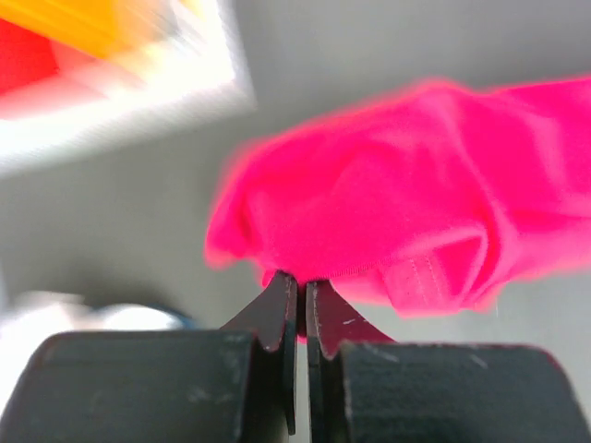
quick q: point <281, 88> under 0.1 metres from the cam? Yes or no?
no
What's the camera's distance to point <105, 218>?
About 0.353 metres from the camera.
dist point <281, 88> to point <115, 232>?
Around 0.213 metres, point to point.
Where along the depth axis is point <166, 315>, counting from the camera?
I'd say 0.313 metres.
